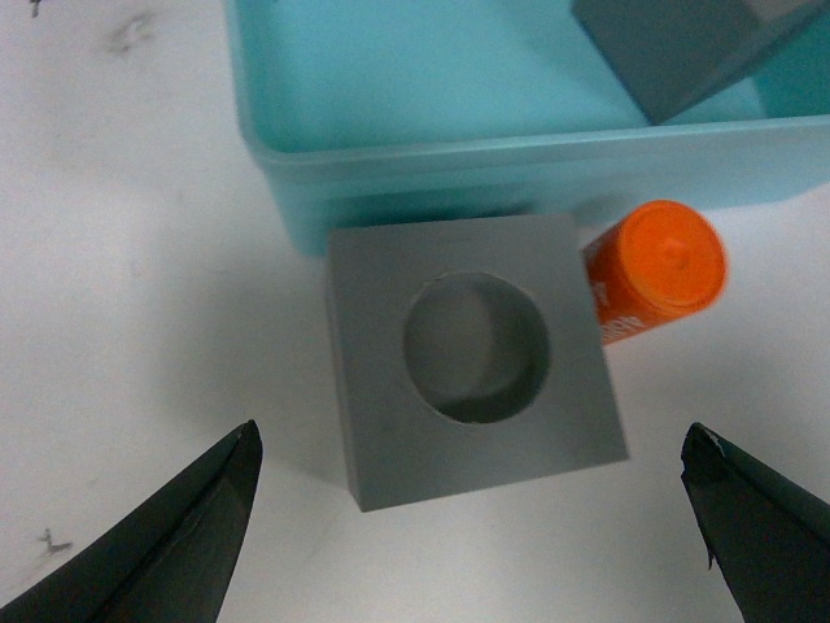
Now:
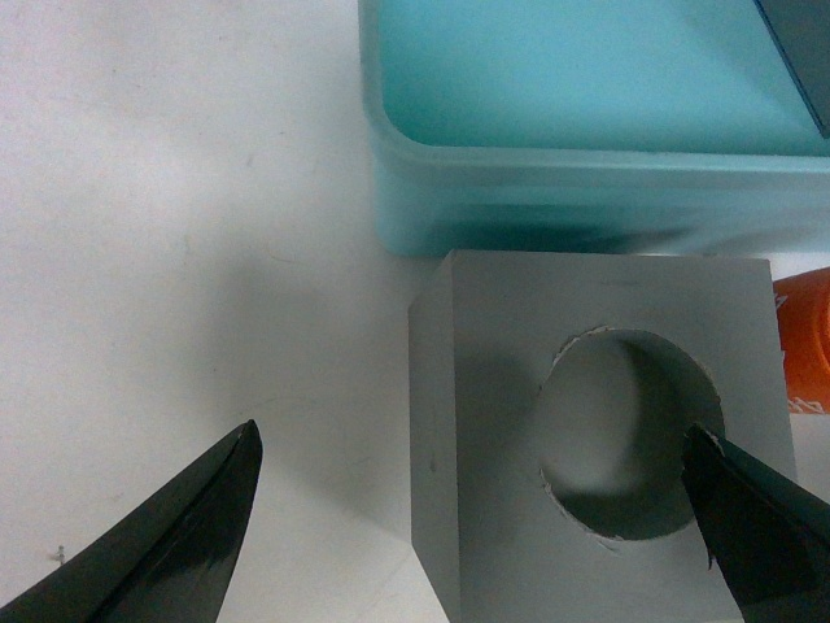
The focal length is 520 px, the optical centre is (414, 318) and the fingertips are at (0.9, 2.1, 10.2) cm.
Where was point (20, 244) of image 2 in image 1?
out of view
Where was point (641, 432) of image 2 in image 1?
[497, 352]
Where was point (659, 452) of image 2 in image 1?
[512, 364]
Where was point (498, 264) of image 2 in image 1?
[363, 236]
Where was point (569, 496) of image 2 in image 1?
[442, 401]
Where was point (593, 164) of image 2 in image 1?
[423, 154]
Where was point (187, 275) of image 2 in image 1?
[135, 294]
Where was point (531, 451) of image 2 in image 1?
[404, 368]
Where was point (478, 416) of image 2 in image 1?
[358, 349]
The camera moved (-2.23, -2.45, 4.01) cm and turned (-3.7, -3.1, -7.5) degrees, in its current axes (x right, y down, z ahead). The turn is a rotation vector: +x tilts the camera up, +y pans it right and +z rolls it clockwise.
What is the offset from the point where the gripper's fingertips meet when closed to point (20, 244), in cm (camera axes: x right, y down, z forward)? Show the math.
Match in image 1: out of view, so can't triangulate
Depth by eye ~ 18.6 cm
Right of the camera ~ -14.3 cm
Down from the camera ~ -2.7 cm
From the fingertips = (right, down, depth) - fingertips = (-14.3, -2.7, 18.6) - (0.9, 2.1, 10.2) = (-15.2, -4.8, 8.4) cm
If I closed now, would that point be between the fingertips? no
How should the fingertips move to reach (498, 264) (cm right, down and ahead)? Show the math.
Match in image 1: (363, 236)
Lens distortion: small
With the camera's turn undone = (363, 236) rotated by (3.7, 3.1, 7.5) degrees = (404, 197)
Disparity in x = 404 - 498 = -94 px
Pixels from centre = 404 - 414 = -10 px
Depth = (focal length * move right - pixels from centre * move ahead) / disparity = (520 * (-2.23) - (-10) * 4.01) / (-94) = (-1159.6 - (-40.1)) / (-94) = -1119.5 / (-94) = 11.9 cm
Right of the camera = (x - centre x) * depth / focal length = (498 - 414) * 11.9 / 520 = 1.9 cm
Down from the camera = (y - centre y) * depth / focal length = (264 - 318) * 11.9 / 520 = -1.2 cm
From the fingertips = (right, down, depth) - fingertips = (1.9, -1.2, 11.9) - (0.9, 2.1, 10.2) = (1.0, -3.3, 1.7) cm
If I closed now, would that point be between the fingertips? no
